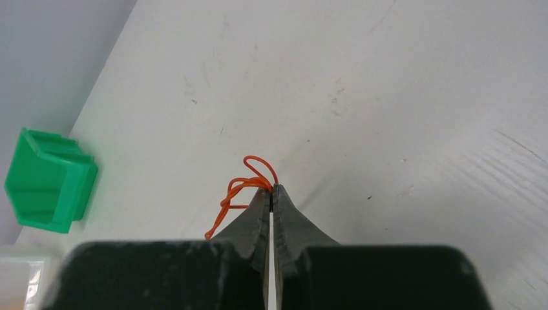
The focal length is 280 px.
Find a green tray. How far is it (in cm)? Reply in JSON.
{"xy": [52, 174], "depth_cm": 54.6}
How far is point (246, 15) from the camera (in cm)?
31.9
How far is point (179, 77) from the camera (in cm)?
37.8
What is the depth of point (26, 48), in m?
0.473
